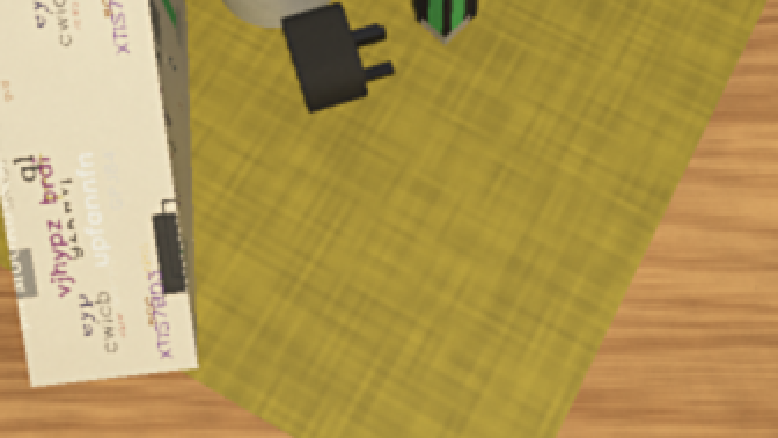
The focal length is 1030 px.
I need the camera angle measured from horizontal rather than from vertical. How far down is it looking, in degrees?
73°.

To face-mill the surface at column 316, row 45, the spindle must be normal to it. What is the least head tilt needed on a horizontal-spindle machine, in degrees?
90°.

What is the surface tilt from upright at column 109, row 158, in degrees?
60°.

